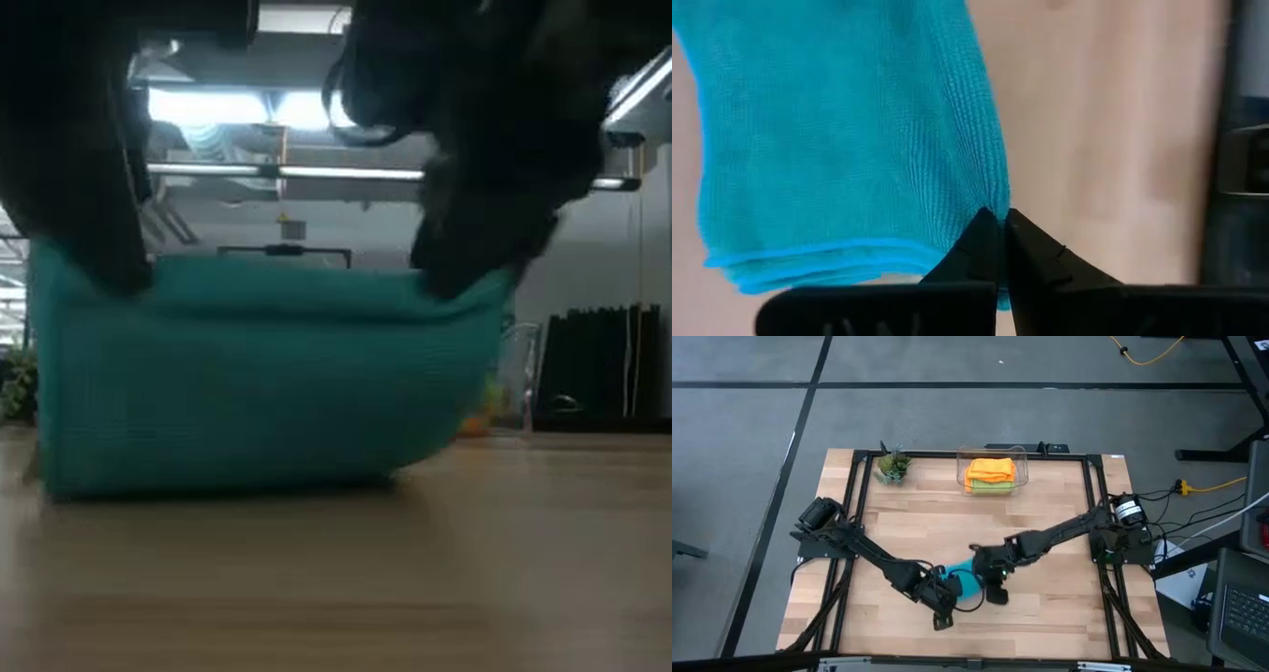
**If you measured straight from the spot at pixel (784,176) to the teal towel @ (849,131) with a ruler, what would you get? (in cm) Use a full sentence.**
Going straight from the spot at pixel (784,176) to the teal towel @ (849,131) covers 3.8 cm.

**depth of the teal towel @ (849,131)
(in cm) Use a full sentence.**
The z-distance from the camera to the teal towel @ (849,131) is 15.0 cm.

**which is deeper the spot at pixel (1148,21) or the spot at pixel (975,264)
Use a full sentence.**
Of the spot at pixel (1148,21) and the spot at pixel (975,264), the camera is farther from the spot at pixel (1148,21).

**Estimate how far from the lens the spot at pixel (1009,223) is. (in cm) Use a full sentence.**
From where the picture was taken, the spot at pixel (1009,223) is about 8.9 cm away.

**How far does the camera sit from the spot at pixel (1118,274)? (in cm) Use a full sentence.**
The spot at pixel (1118,274) lies at roughly 18.2 cm from the camera.

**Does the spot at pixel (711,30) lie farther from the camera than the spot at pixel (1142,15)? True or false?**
False

